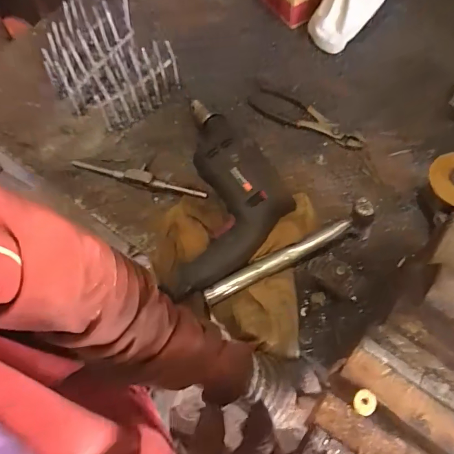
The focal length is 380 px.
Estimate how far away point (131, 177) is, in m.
0.553
